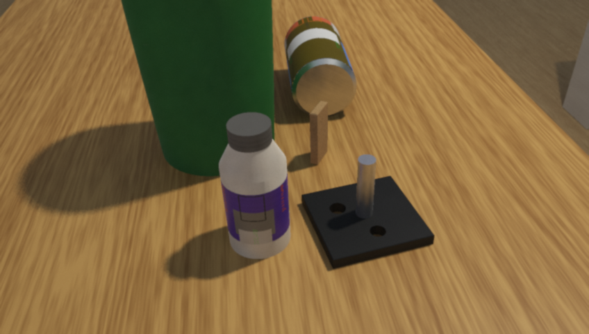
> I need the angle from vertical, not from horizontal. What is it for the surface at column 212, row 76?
2°
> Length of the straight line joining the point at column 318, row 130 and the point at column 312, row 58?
9 cm
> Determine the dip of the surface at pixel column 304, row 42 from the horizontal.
27°
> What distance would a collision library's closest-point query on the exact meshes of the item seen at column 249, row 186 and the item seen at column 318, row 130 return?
8 cm
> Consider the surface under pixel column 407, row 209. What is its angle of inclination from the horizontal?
0°
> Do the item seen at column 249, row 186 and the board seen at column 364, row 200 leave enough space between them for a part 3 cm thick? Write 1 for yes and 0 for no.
0
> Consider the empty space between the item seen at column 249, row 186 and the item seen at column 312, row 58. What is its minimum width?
15 cm
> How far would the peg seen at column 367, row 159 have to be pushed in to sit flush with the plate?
5 cm
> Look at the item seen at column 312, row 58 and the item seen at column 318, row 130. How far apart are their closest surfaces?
6 cm
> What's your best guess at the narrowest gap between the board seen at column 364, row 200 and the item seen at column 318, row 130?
5 cm
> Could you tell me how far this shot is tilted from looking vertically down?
54°
